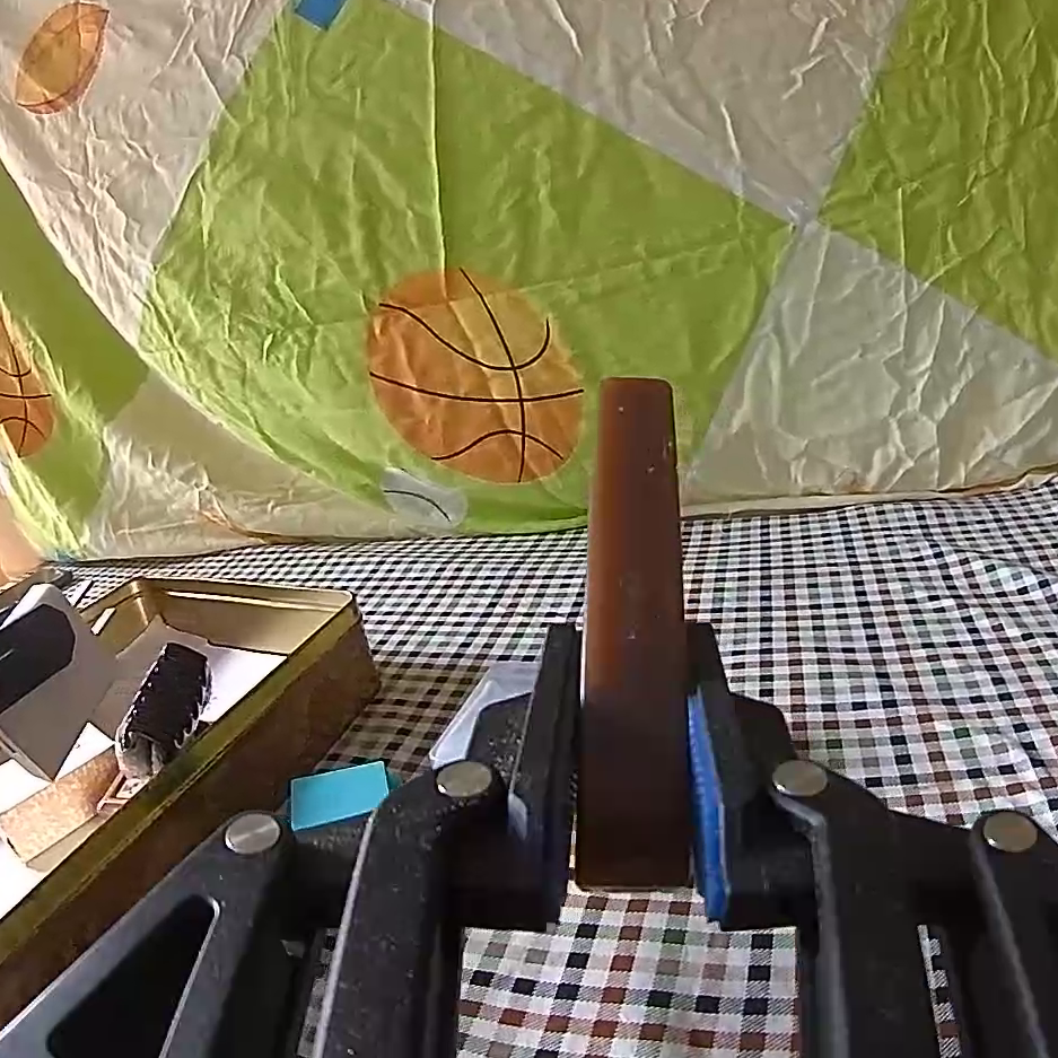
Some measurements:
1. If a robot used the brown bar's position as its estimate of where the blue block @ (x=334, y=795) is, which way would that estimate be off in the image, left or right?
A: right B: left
A
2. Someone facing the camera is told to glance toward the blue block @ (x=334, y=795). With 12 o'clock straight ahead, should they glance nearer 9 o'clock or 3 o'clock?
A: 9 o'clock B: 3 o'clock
B
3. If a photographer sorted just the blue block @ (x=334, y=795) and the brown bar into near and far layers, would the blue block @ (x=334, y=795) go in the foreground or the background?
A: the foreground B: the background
B
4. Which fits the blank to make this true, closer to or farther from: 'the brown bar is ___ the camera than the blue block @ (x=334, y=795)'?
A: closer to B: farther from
A
